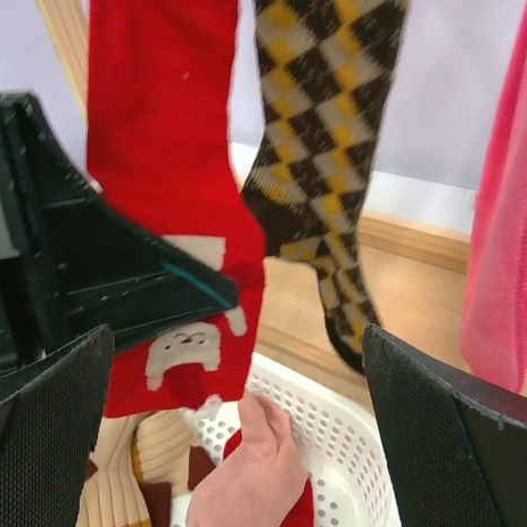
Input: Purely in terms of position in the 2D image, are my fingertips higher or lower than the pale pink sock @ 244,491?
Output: Higher.
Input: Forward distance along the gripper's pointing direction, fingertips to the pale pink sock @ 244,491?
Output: 1.7 cm.
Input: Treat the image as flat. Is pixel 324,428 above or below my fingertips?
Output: Below.
